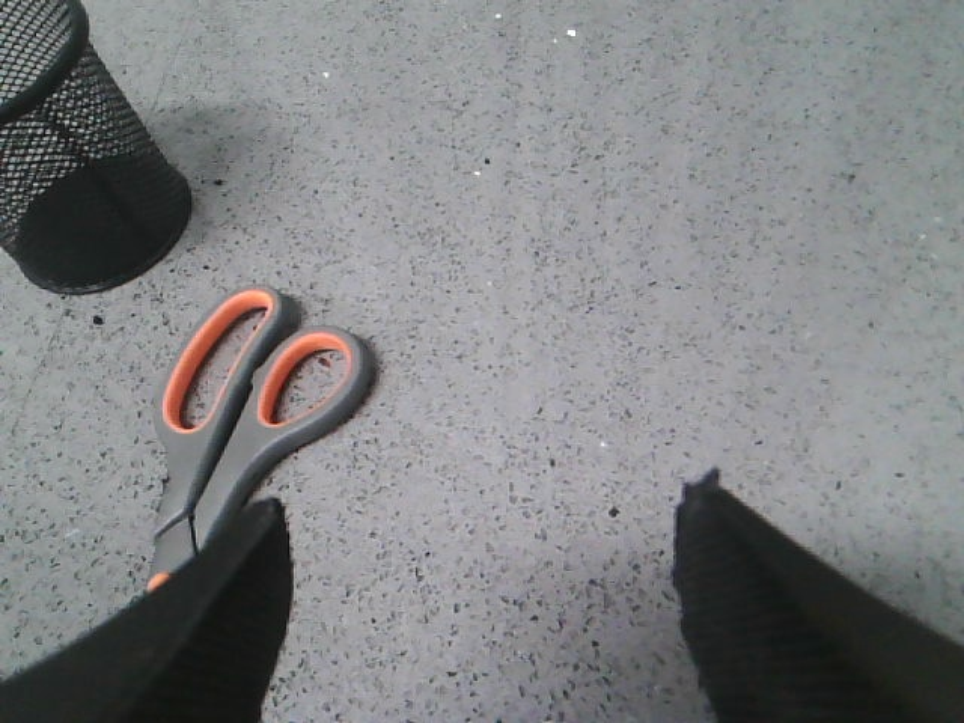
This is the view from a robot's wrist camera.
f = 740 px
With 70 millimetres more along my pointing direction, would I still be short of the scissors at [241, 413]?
yes

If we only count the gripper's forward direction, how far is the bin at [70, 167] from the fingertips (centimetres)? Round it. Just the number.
19

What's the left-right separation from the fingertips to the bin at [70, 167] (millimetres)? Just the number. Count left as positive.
156

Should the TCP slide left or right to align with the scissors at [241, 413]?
left

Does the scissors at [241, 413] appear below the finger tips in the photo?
no

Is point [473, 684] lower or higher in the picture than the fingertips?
lower

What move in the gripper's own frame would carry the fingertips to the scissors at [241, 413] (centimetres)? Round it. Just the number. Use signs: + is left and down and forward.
9, 5, 15

